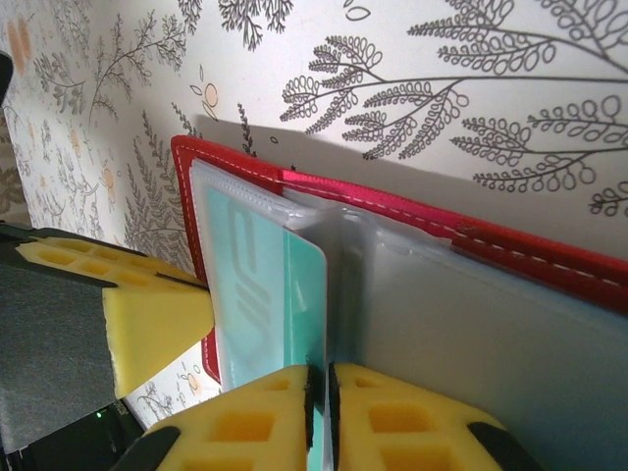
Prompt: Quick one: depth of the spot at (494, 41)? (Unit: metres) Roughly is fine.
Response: Depth: 0.06 metres.

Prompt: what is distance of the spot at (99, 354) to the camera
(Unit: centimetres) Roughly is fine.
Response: Looks like 11 centimetres.

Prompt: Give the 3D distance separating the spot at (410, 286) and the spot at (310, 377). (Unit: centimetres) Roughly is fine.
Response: About 3 centimetres, straight-line.

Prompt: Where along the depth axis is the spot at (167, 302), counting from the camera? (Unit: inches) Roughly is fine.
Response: 5 inches from the camera.

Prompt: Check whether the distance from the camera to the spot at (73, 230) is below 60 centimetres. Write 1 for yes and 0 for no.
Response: 1

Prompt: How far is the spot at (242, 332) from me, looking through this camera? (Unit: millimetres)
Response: I'd say 121 millimetres.

